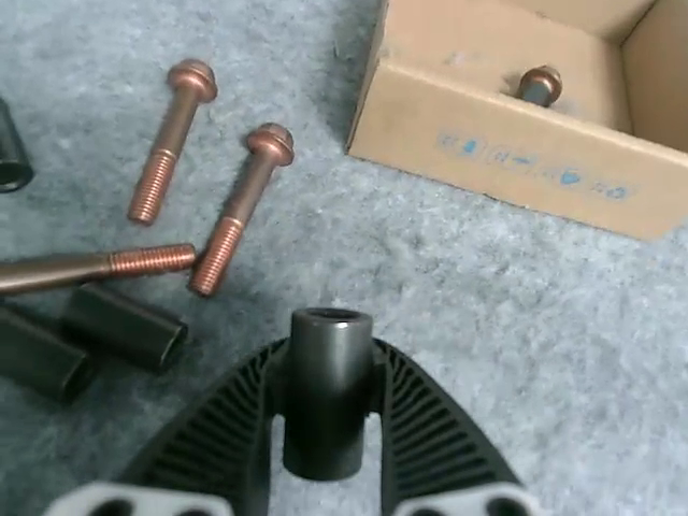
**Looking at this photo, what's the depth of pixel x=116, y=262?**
Close to 0.162 metres.

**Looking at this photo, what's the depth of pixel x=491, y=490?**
Close to 0.077 metres.

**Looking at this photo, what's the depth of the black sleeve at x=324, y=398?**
Close to 0.107 metres.

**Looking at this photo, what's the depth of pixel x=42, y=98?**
Close to 0.191 metres.

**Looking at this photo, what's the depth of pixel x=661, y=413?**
Close to 0.188 metres.

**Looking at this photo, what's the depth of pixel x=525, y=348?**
Close to 0.188 metres.

